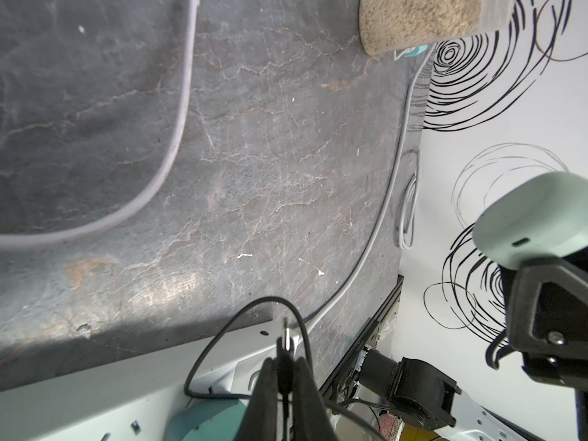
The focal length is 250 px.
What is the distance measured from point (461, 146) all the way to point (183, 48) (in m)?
0.631

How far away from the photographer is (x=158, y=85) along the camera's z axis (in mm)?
118

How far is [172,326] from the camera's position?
14.9 cm

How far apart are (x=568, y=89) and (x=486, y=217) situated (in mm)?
537

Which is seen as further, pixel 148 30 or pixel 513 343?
pixel 513 343

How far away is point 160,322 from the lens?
0.142 meters

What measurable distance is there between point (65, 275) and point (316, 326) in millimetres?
268

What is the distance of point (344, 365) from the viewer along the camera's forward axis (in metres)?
0.425

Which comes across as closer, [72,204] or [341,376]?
[72,204]

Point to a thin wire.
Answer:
(268,299)

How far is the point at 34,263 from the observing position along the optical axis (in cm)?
9.4

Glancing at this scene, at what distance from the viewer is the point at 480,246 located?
160 millimetres

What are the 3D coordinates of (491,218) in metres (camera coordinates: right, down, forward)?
(0.121, -0.001, 0.157)

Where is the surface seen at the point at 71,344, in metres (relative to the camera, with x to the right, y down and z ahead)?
(-0.103, 0.053, 0.109)

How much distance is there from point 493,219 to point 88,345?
0.230 m

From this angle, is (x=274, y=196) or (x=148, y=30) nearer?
(x=148, y=30)

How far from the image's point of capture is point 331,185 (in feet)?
0.915

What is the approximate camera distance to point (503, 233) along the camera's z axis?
5.71 inches
